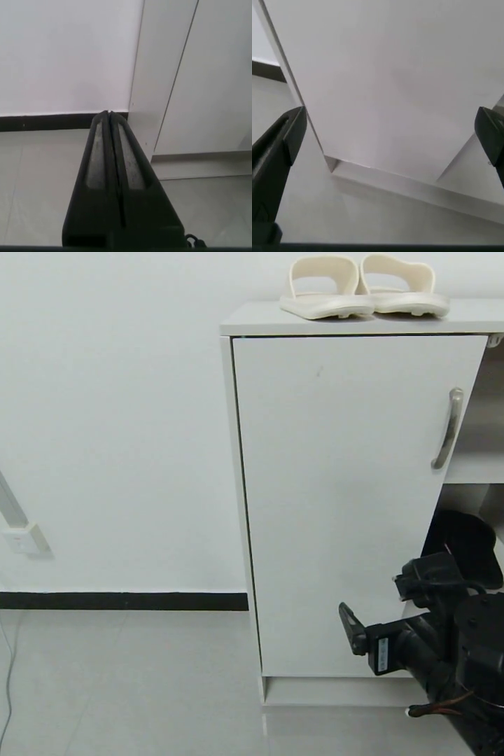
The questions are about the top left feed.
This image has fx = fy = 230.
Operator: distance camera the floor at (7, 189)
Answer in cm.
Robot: Approximately 70.5 cm
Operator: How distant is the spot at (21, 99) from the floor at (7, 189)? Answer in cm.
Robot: Approximately 32.6 cm
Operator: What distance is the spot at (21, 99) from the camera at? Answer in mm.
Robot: Approximately 793 mm
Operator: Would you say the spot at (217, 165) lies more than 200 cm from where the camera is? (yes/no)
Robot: No
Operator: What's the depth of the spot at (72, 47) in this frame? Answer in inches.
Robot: Approximately 28.6 in
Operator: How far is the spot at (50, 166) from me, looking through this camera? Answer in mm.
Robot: Approximately 793 mm
